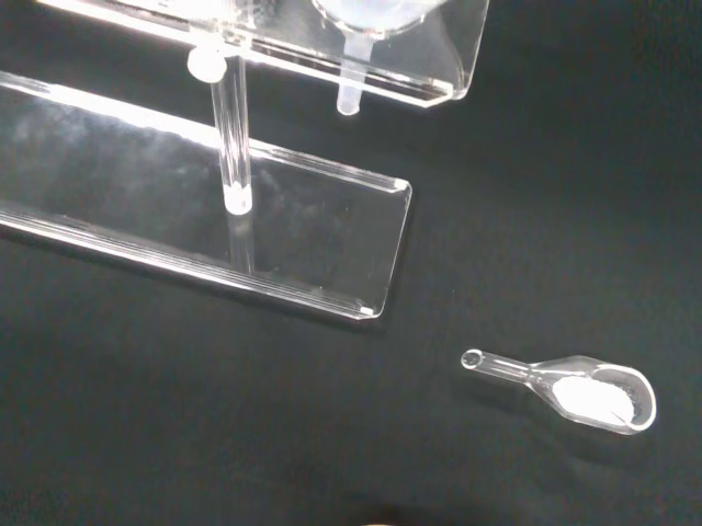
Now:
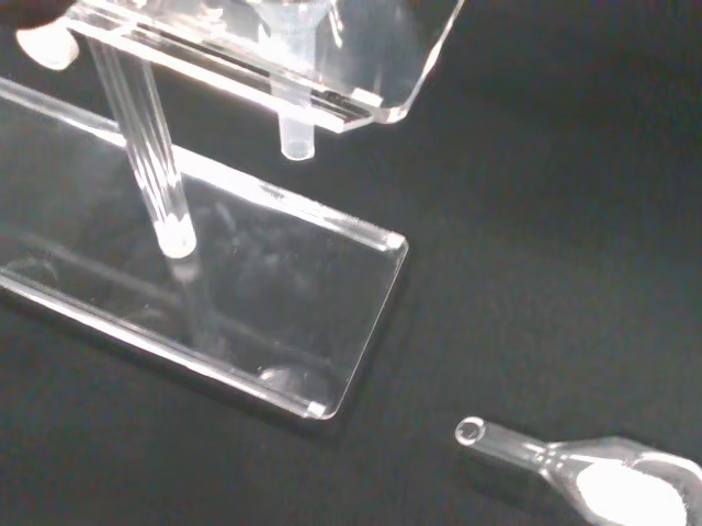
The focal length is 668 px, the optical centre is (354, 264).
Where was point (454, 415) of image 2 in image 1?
[457, 350]
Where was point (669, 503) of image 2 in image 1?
[620, 400]
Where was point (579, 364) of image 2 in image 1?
[548, 305]
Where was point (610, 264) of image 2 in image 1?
[568, 227]
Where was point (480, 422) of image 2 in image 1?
[479, 352]
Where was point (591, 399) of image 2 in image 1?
[558, 331]
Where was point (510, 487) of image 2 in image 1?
[502, 399]
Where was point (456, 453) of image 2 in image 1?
[461, 377]
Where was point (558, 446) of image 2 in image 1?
[538, 365]
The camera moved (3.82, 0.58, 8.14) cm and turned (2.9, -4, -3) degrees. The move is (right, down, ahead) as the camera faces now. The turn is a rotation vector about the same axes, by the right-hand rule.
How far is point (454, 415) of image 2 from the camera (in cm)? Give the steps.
In image 1: (457, 350)
Lens distortion: small
With the camera's turn undone = (457, 350) rotated by (-2.9, 4, 3) degrees = (501, 393)
Disparity in x = 501 - 454 = 47 px
Pixels from centre = 501 - 354 = 147 px
Depth = (focal length * move right - pixels from centre * move ahead) / disparity = (668 * 3.82 - 147 * 8.14) / 47 = (2551.76 - 1196.58) / 47 = 1355.18 / 47 = 28.8 cm
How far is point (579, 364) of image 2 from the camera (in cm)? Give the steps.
In image 1: (548, 305)
Lens distortion: small
With the camera's turn undone = (548, 305) rotated by (-2.9, 4, 3) degrees = (597, 352)
Disparity in x = 597 - 579 = 18 px
Pixels from centre = 597 - 354 = 243 px
Depth = (focal length * move right - pixels from centre * move ahead) / disparity = (668 * 3.82 - 243 * 8.14) / 18 = (2551.76 - 1978.02) / 18 = 573.74 / 18 = 31.9 cm
